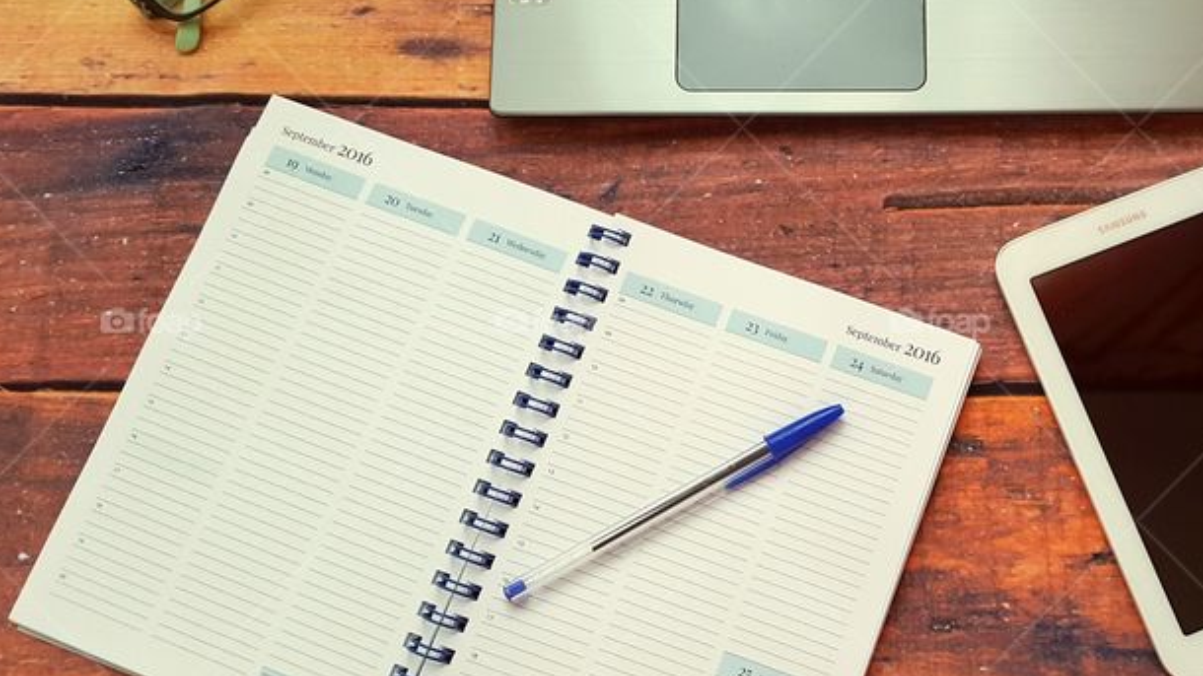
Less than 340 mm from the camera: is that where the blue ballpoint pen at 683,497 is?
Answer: No
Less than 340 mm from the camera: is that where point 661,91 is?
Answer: No
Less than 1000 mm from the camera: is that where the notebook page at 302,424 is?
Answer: Yes
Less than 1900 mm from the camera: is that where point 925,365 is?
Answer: Yes
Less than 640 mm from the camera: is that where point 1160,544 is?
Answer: No
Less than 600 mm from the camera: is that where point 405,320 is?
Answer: No
